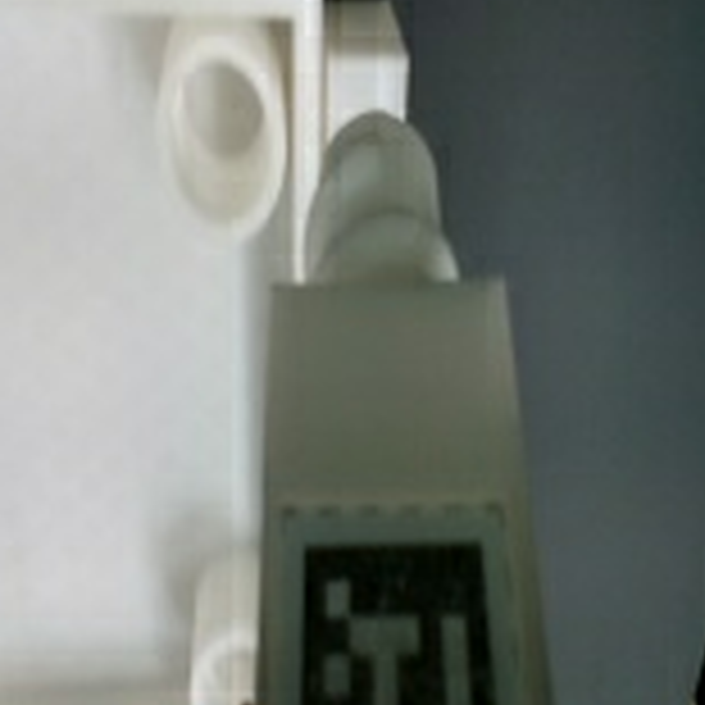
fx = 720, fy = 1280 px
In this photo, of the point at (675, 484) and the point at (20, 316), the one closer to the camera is the point at (20, 316).
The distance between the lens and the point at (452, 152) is 0.22 m.
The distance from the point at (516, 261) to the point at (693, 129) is 0.06 m.
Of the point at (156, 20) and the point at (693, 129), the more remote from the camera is the point at (693, 129).
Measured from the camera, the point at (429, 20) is 0.21 m away.
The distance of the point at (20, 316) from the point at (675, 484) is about 0.24 m.
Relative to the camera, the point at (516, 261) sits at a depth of 0.24 m.
